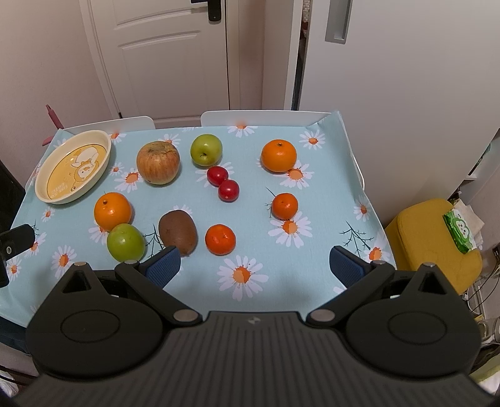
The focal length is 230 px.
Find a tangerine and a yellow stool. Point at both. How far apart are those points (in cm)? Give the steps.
Tangerine: pixel (278, 156), depth ~ 36.6 cm
Yellow stool: pixel (419, 236), depth ~ 66.7 cm
Gap in the image plane ~ 59.3 cm
Depth gap = 66.7 - 36.6 = 30.1 cm
Straight-line distance = sqrt(gap in the image plane**2 + depth gap**2) = sqrt(59.3**2 + 30.1**2) = 66.5 cm
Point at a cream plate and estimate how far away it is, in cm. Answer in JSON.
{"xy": [75, 166], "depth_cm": 39.2}
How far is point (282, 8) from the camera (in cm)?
43.6
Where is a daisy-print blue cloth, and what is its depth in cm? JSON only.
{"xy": [277, 267], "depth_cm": 28.7}
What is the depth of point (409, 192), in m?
0.808
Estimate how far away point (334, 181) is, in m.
0.380
